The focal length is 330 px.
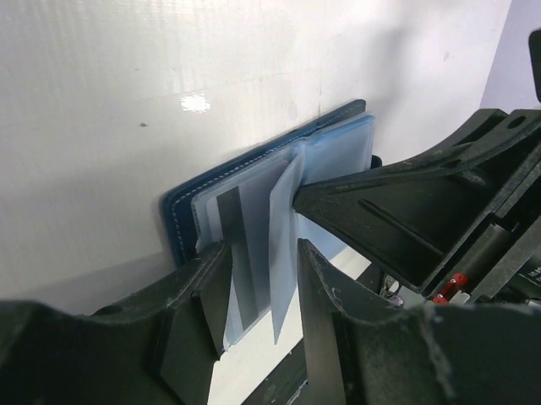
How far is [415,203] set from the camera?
6.67 inches

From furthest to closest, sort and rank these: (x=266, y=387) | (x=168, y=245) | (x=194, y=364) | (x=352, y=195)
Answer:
(x=266, y=387), (x=352, y=195), (x=168, y=245), (x=194, y=364)

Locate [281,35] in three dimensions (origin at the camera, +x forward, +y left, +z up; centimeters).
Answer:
(14.6, -0.3, 7.6)

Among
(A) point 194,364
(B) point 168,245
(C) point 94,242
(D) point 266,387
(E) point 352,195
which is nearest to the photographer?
(A) point 194,364

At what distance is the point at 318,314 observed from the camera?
0.213 feet

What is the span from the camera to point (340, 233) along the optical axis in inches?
7.06

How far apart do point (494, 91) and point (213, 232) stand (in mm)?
634

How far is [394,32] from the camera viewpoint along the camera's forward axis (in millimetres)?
230

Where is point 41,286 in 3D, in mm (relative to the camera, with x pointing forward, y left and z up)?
(101, 72, -25)

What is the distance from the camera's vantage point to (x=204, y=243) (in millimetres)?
142

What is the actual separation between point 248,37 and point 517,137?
125 mm

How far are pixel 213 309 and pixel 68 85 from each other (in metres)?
0.075

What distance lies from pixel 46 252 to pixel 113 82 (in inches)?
2.18

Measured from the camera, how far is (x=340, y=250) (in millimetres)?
261

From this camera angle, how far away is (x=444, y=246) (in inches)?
6.60

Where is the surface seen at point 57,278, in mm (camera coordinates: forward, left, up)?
(104, 69, -23)

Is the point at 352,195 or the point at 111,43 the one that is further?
the point at 352,195

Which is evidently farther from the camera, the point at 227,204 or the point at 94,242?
the point at 227,204

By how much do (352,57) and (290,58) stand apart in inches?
2.40

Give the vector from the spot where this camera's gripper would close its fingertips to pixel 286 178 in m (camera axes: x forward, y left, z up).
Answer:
(0.019, -0.011, 0.030)

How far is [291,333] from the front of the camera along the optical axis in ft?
0.857

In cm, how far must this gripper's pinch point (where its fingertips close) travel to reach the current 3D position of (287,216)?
3.6

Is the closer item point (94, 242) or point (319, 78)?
point (94, 242)

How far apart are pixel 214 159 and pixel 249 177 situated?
20 millimetres

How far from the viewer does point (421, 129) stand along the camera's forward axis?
0.348 meters

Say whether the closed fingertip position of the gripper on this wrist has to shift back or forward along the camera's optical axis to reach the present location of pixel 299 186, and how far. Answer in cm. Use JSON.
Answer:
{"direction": "forward", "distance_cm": 3.6}

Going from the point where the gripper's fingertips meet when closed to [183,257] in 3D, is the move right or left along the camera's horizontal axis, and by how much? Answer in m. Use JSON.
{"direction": "left", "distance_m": 0.034}
